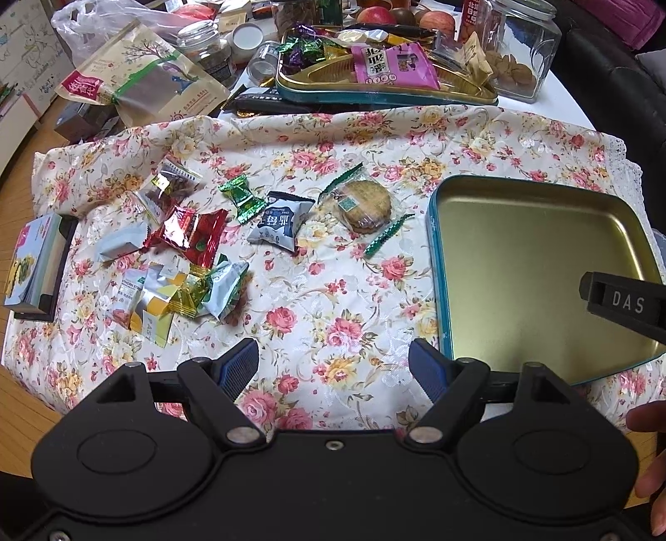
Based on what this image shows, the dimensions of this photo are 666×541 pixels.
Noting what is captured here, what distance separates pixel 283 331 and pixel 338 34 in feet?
1.31

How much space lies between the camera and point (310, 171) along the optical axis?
326mm

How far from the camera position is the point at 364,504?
0.04m

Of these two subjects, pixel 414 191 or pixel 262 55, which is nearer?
pixel 414 191

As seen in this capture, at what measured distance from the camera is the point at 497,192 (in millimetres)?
289

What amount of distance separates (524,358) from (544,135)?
30.7 cm

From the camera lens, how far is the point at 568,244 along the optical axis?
271 millimetres

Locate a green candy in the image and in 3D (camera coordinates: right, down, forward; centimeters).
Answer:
(242,198), at (-9.5, -7.4, 29.8)

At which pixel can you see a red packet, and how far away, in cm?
[190,233], 27.0 cm

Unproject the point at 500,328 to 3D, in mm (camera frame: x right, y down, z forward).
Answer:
(143, 50, 240)

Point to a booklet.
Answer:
(31,266)

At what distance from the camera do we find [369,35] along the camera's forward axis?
32.9 centimetres

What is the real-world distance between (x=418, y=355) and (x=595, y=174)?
431 mm

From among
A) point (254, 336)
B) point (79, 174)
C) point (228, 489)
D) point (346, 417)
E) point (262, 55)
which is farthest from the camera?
point (262, 55)

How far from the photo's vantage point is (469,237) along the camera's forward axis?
27.8cm

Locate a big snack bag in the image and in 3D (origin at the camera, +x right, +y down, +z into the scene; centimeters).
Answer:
(142, 79), at (-25.5, -25.2, 29.0)

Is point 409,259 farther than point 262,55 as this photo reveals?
No

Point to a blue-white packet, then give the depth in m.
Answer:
[280,222], 0.270 m

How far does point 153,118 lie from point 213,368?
1.165 ft

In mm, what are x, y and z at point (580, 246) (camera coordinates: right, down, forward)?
(275, -27, 269)

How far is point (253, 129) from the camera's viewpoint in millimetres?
315

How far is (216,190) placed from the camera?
32.3cm

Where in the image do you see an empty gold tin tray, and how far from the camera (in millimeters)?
(541, 233), 278 millimeters
